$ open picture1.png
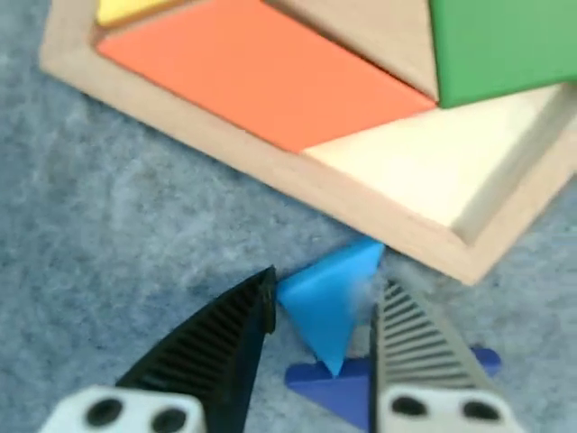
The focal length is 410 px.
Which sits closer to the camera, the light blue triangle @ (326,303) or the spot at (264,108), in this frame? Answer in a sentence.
Measured from the camera, the closer of the light blue triangle @ (326,303) and the spot at (264,108) is the spot at (264,108).
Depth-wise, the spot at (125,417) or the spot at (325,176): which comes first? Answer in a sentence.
Depth-wise, of the spot at (125,417) and the spot at (325,176), the nearer is the spot at (125,417).
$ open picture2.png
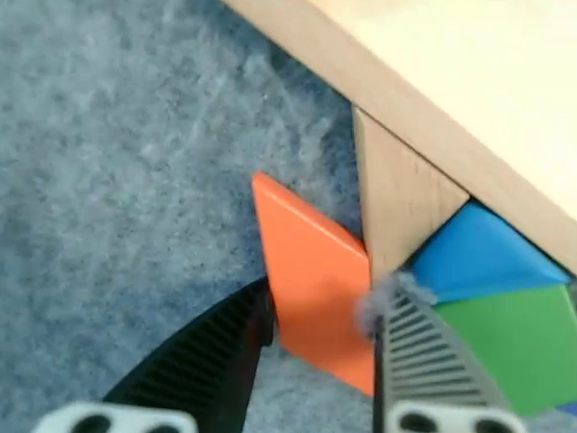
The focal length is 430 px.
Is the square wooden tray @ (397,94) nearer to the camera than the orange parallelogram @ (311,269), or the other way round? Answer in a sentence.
From the camera's viewpoint, the closer of the orange parallelogram @ (311,269) and the square wooden tray @ (397,94) is the square wooden tray.
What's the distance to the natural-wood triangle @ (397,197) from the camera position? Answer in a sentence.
The distance between the camera and the natural-wood triangle @ (397,197) comes out to 4.0 inches.
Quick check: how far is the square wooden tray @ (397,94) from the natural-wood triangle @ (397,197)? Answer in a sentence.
In the real scene, the square wooden tray @ (397,94) and the natural-wood triangle @ (397,197) are separated by 1.0 inches, point to point.
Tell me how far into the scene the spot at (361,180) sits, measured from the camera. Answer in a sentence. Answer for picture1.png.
The distance between the camera and the spot at (361,180) comes out to 4.1 inches.
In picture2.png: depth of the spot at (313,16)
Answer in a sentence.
The spot at (313,16) lies at roughly 3.2 inches from the camera.
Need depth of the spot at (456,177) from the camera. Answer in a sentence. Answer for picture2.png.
The spot at (456,177) lies at roughly 3.8 inches from the camera.
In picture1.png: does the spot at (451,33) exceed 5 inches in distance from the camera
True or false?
False.
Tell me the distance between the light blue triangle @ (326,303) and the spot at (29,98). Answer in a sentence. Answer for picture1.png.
The segment joining the light blue triangle @ (326,303) and the spot at (29,98) has a length of 3.7 inches.
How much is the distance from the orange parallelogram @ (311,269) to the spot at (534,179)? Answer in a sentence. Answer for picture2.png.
The distance separating the orange parallelogram @ (311,269) and the spot at (534,179) is roughly 2.2 inches.
